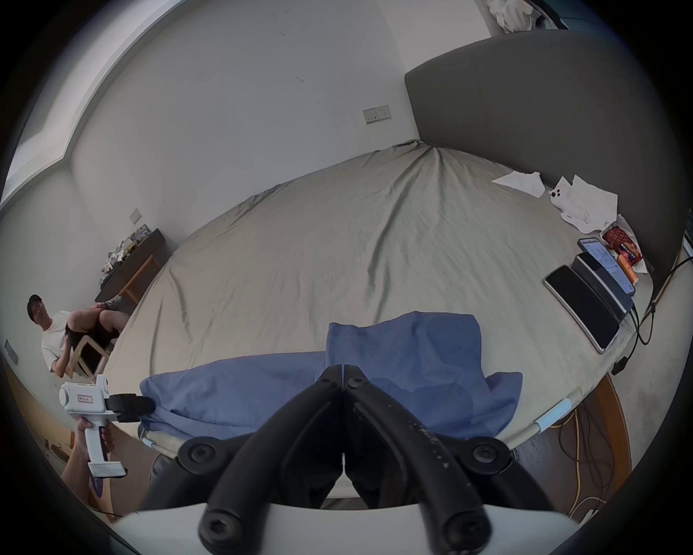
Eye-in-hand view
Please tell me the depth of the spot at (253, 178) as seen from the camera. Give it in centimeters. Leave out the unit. 124.1
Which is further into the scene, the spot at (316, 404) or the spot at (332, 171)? spot at (332, 171)
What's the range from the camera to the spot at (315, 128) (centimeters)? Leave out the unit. 108.8
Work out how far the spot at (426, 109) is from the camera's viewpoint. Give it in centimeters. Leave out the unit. 84.5
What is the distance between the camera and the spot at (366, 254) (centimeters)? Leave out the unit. 40.8
